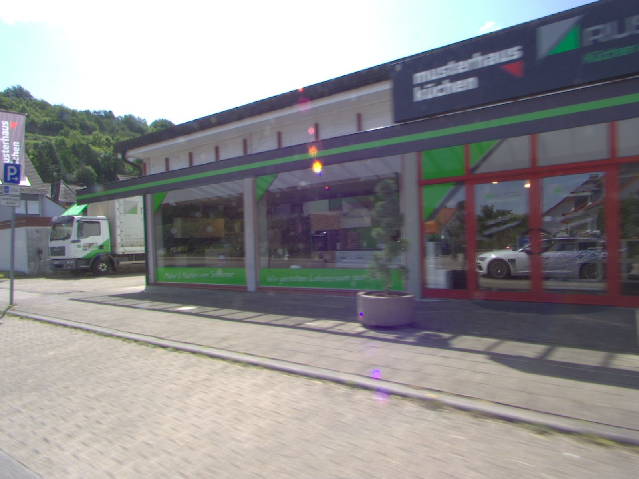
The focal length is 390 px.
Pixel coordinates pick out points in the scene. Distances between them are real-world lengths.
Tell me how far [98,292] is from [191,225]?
11.9ft

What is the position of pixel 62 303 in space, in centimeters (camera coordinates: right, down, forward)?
(-555, 135, 878)

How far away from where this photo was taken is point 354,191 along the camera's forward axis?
1127cm

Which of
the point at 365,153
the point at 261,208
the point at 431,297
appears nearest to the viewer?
the point at 365,153

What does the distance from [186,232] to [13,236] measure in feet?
37.8

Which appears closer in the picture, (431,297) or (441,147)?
(441,147)

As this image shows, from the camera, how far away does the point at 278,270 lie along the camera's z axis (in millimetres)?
9938

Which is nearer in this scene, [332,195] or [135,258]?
[332,195]

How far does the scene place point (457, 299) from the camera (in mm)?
7331

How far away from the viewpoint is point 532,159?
6559mm

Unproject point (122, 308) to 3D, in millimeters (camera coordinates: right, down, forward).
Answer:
(-3938, 1332, 8038)

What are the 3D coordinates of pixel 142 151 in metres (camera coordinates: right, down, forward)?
(-5.27, -2.53, 12.09)

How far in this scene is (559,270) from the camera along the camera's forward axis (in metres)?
10.1

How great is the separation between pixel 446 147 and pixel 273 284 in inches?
237

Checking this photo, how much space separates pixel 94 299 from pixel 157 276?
11.2ft

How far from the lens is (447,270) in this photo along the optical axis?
25.0 feet

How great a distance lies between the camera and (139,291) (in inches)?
426

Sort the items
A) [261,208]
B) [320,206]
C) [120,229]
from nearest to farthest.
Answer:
[261,208] < [320,206] < [120,229]

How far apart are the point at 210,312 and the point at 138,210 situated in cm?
1343

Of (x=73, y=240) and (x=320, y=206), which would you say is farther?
(x=73, y=240)

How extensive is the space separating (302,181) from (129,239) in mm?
12297

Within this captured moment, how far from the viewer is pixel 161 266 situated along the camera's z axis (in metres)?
13.0

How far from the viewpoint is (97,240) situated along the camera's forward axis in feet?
57.4
